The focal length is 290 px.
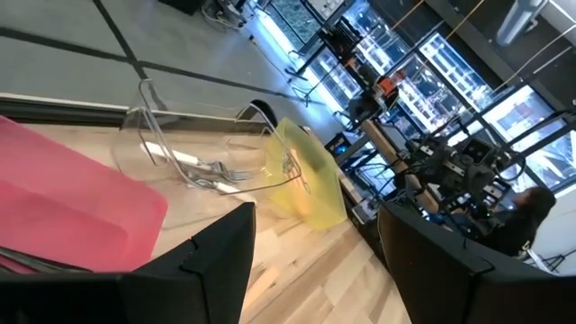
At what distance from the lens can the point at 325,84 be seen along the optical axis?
480.4 cm

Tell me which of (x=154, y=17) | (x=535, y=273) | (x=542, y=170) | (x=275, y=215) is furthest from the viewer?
(x=542, y=170)

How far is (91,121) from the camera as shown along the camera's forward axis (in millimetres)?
384

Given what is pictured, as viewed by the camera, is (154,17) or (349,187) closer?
(349,187)

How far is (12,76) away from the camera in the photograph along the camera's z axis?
1.29 m

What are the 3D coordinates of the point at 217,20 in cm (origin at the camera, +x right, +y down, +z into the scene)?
(-95.5, -187.6, 376.1)

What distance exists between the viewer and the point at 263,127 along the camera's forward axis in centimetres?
72.6

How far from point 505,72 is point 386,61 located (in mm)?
1577

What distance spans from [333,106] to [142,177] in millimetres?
4571

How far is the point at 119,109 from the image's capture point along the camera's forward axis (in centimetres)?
41.6

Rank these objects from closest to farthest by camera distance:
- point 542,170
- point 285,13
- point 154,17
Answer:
1. point 154,17
2. point 542,170
3. point 285,13

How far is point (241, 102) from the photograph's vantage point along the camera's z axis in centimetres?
281.3

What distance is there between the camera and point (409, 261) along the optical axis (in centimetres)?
8.4

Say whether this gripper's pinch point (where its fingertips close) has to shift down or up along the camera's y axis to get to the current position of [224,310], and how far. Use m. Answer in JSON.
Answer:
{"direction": "down", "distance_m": 0.017}

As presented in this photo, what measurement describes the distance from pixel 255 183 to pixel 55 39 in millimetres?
1783

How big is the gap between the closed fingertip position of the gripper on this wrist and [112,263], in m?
0.28

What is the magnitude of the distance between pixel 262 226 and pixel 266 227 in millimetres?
10

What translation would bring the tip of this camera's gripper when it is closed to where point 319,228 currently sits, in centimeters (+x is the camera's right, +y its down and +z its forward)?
(5.2, 11.7, 52.0)

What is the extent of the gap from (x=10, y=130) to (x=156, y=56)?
7.560ft

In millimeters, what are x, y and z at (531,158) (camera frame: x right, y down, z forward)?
(3236, -81, 3881)

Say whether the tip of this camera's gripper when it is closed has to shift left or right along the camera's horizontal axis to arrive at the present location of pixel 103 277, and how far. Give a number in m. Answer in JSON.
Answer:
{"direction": "left", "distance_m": 0.033}

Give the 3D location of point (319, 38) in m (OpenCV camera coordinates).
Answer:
(0.448, -1.958, 4.496)

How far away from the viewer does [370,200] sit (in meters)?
0.94

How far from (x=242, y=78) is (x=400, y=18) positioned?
2.76 m

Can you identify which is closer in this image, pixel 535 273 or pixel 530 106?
pixel 535 273

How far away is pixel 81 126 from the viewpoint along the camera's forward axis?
37.4 cm

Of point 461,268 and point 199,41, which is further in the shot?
point 199,41
